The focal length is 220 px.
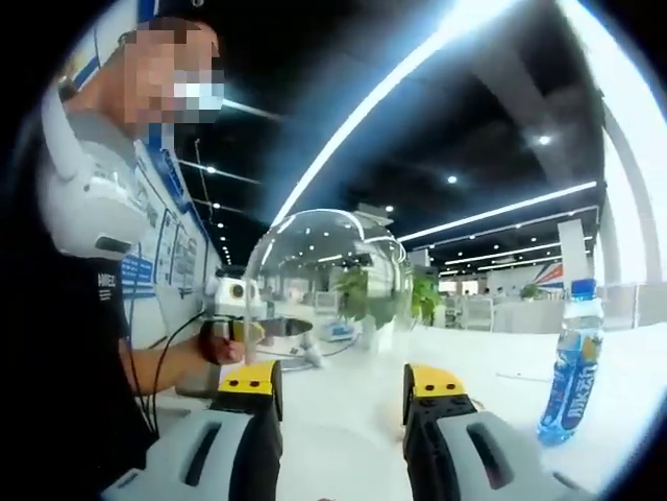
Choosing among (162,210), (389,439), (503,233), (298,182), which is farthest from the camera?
(503,233)

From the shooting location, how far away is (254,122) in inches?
87.39

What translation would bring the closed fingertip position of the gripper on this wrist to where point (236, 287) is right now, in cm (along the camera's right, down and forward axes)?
(-18.9, -0.5, 20.8)

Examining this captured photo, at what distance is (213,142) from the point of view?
2469mm

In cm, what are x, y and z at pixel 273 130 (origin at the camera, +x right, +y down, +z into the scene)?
(-87.9, -160.7, 238.4)

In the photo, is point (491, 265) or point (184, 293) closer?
point (184, 293)

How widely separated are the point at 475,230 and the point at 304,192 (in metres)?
3.777

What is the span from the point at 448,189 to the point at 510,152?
1.289 meters

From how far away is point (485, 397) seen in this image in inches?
11.35

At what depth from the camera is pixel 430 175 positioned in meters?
3.043

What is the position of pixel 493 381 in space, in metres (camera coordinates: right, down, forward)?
(0.340, 0.280, 0.350)

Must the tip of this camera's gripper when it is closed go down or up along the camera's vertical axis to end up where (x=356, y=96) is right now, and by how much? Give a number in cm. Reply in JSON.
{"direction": "up", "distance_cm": 173.1}

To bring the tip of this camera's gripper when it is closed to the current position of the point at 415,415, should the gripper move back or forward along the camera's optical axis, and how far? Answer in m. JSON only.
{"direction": "back", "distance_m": 0.069}

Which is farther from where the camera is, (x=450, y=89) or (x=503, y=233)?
(x=503, y=233)

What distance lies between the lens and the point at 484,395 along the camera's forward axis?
29.7 cm

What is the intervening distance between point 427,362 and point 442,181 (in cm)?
323.1

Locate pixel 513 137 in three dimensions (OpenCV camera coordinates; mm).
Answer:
(2197, -1542, 1874)

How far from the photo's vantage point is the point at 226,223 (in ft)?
16.330

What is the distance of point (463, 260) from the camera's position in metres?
5.309

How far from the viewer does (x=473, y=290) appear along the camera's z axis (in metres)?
4.864

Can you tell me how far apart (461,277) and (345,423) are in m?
5.826

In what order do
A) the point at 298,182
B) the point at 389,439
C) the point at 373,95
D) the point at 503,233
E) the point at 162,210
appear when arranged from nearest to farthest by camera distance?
the point at 389,439
the point at 373,95
the point at 162,210
the point at 298,182
the point at 503,233

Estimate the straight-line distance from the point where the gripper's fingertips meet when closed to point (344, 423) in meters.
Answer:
0.234

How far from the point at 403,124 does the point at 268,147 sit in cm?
182.4

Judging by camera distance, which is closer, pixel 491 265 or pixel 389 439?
pixel 389 439

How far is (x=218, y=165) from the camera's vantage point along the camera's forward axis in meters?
2.987

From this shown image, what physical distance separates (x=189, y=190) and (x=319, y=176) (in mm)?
2475
